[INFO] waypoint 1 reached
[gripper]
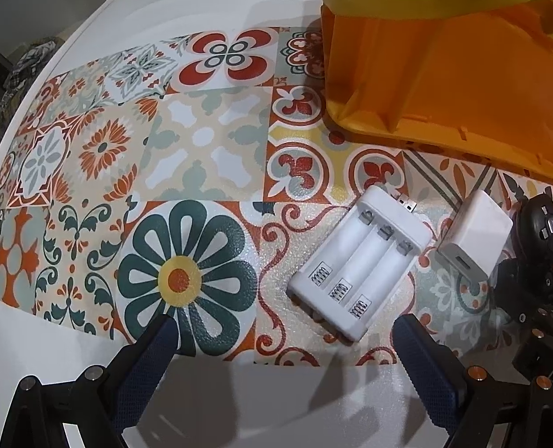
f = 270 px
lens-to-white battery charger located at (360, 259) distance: 141 millimeters
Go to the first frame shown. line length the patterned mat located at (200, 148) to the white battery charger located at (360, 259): 126 millimeters
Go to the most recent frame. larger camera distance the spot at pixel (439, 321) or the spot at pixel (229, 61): The spot at pixel (229, 61)
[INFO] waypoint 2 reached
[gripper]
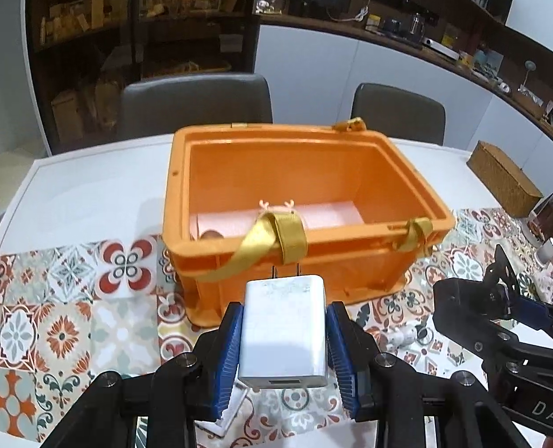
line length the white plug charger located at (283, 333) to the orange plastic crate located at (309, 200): 337 millimeters
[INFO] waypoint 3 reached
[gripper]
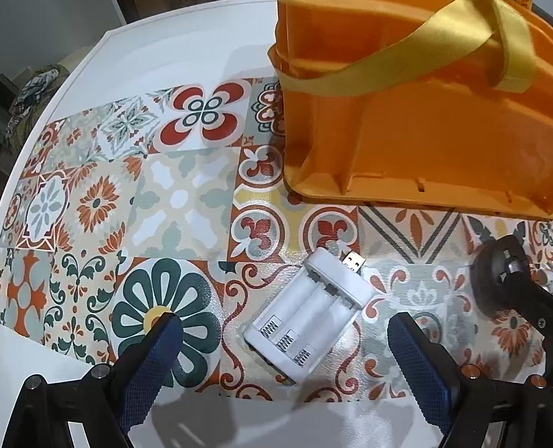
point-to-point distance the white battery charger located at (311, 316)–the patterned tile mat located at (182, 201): 131 millimeters
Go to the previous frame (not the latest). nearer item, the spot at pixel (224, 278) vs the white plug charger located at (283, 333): The white plug charger located at (283, 333)
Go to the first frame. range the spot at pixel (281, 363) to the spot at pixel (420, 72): 171 millimeters
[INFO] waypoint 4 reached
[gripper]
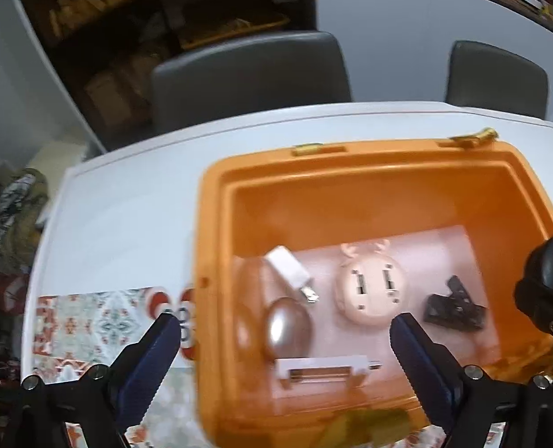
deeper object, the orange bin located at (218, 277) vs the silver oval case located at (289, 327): The silver oval case
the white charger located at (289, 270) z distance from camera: 252 millimeters
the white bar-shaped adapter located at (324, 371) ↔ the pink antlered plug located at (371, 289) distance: 83 millimeters
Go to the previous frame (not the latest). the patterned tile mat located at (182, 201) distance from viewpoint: 208 millimeters
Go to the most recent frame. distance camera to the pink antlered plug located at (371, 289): 230 millimeters
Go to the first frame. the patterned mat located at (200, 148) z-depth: 177 millimeters
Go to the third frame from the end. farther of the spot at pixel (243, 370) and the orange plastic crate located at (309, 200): The orange plastic crate located at (309, 200)
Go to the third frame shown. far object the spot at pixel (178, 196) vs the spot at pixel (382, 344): The spot at pixel (178, 196)
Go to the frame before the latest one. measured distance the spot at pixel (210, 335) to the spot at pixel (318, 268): 83 millimeters
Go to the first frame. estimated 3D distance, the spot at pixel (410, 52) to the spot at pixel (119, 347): 235 millimeters
